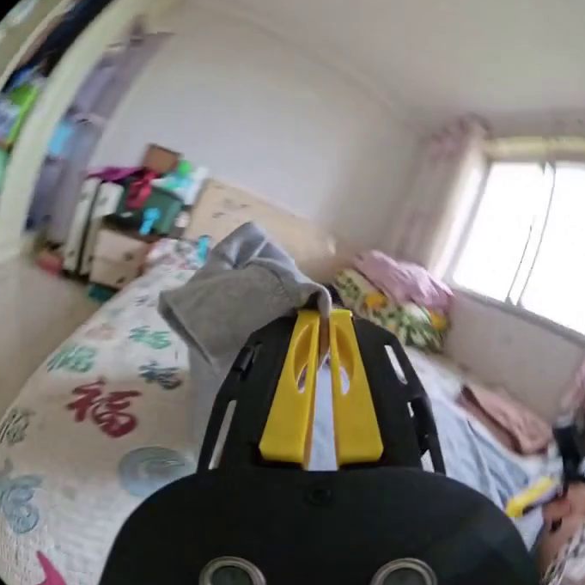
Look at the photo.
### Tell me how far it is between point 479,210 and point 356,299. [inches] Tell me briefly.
distance from point 479,210 to point 356,299 is roughly 71.9 inches

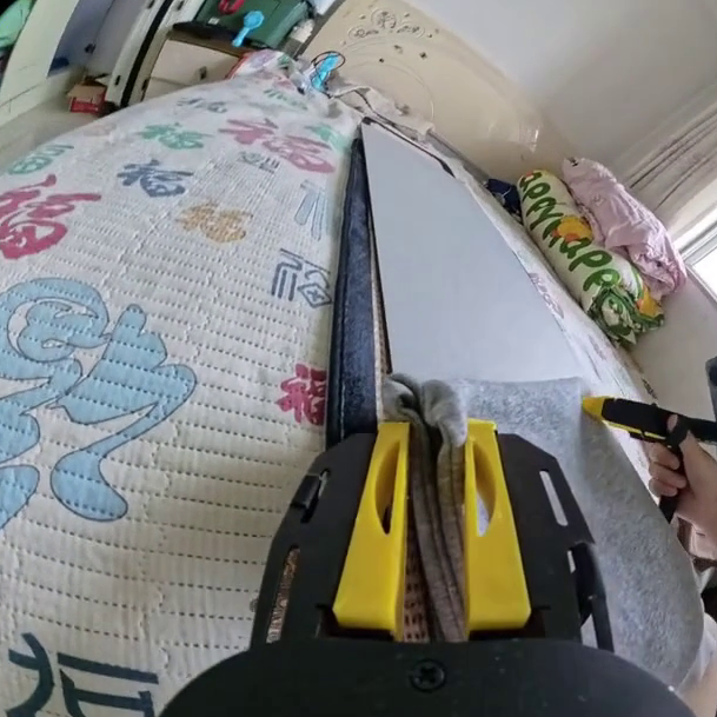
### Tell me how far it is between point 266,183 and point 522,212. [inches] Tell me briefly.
distance from point 266,183 to point 522,212 is roughly 73.4 inches

